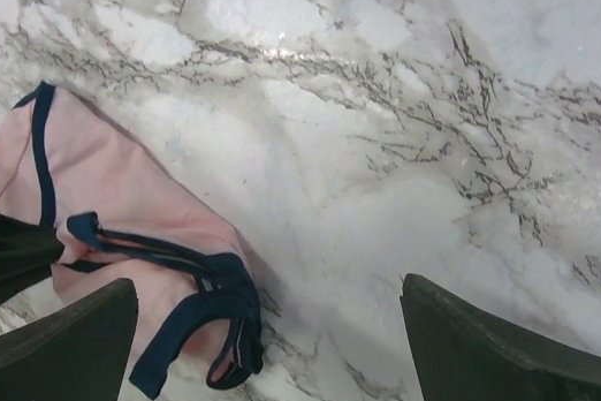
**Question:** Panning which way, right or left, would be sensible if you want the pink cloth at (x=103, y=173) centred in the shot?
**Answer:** left

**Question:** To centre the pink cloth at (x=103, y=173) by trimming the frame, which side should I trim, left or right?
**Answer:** right

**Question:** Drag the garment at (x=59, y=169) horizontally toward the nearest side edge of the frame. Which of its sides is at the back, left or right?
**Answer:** right

